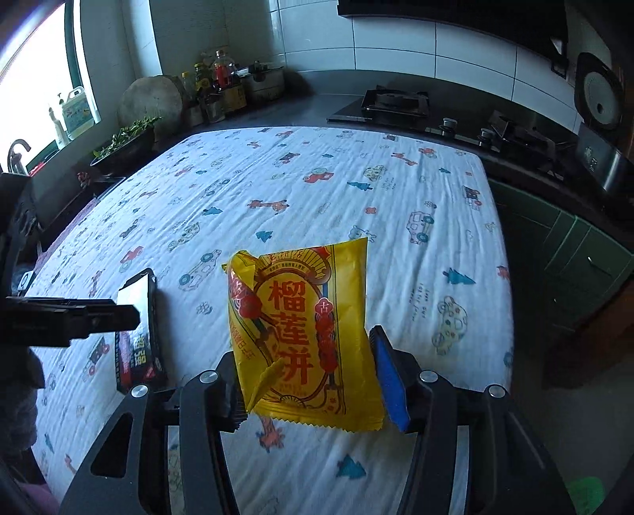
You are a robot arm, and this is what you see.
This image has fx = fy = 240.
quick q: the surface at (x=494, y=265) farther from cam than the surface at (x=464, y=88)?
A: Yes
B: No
B
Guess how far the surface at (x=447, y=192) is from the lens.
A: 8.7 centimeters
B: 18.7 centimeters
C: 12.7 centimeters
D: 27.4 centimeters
D
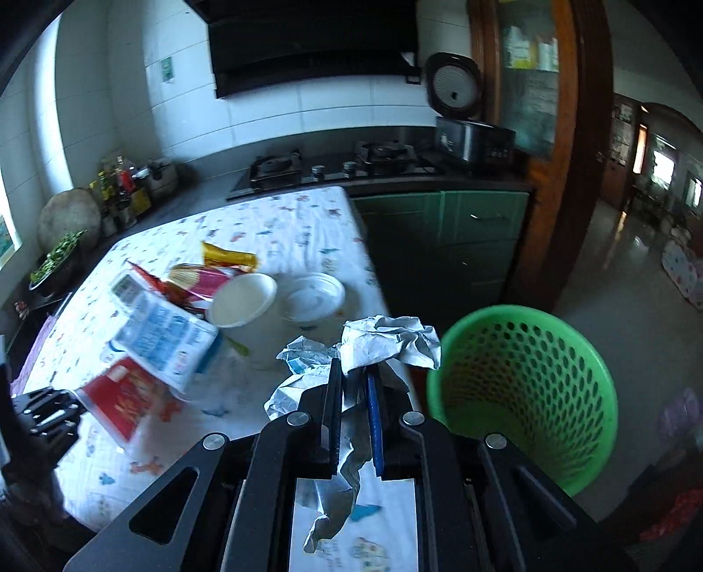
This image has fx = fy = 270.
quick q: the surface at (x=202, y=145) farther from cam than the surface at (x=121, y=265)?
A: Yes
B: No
A
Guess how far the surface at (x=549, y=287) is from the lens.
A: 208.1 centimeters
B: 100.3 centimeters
B
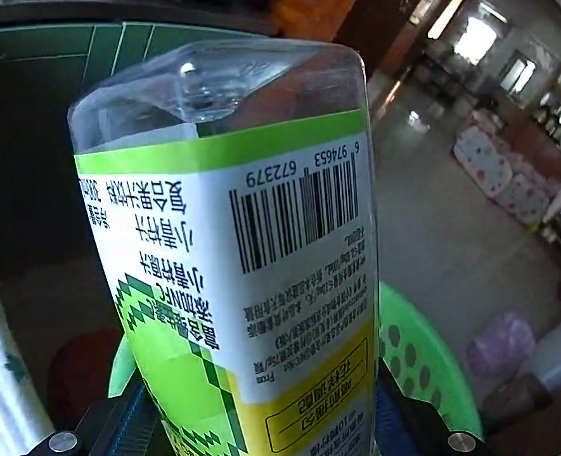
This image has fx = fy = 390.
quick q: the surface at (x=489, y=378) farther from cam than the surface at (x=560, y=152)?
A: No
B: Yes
A
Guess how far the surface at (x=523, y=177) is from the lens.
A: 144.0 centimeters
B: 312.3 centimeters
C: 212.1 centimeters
B
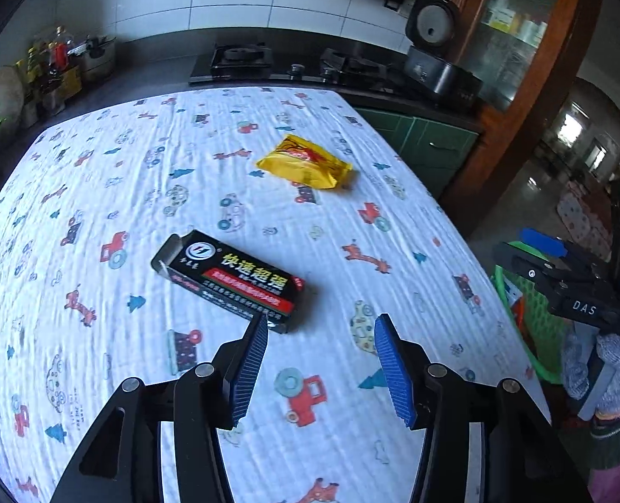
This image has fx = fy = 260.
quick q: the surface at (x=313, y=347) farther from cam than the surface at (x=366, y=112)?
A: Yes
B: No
B
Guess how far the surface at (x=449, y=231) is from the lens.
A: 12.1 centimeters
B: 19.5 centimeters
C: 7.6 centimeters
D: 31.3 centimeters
D
